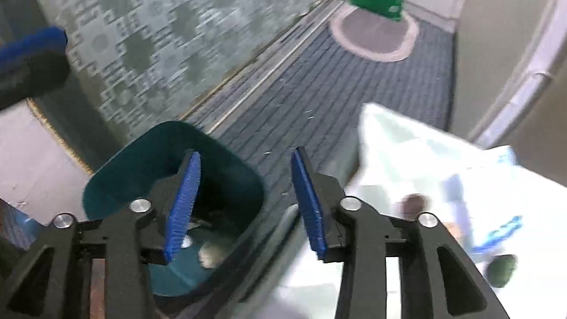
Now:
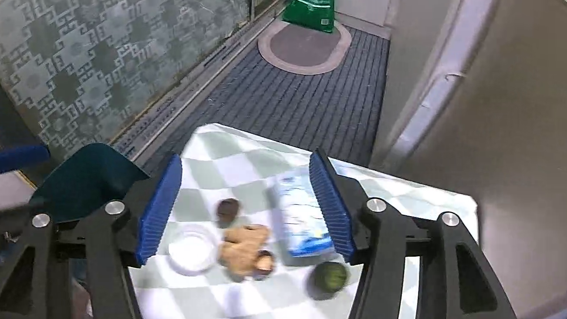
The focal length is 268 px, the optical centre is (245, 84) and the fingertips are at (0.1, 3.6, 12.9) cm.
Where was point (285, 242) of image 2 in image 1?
[469, 237]
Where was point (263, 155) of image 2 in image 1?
[435, 141]
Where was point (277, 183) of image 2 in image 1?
[457, 173]
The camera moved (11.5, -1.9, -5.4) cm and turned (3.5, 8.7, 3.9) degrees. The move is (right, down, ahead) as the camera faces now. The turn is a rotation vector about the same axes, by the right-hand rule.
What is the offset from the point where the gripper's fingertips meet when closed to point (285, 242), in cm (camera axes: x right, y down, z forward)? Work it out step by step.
Match in image 1: (469, 237)
Lens distortion: too large to triangulate
Depth ≈ 19.1 cm
Right of the camera ≈ 3.3 cm
Down from the camera ≈ 13.0 cm
From the fingertips = (right, down, depth) − fingertips = (3.3, 13.0, 19.1) − (0.1, 3.6, 12.9) = (3.2, 9.4, 6.2) cm
Between the fingers? no
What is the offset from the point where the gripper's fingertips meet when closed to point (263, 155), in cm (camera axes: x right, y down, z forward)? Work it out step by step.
Match in image 1: (435, 141)
Lens distortion: too large to triangulate
Depth ≈ 24.3 cm
Right of the camera ≈ 1.7 cm
Down from the camera ≈ 6.6 cm
From the fingertips = (right, down, depth) − fingertips = (1.7, 6.6, 24.3) − (0.1, 3.6, 12.9) = (1.6, 3.0, 11.4) cm
Between the fingers? no
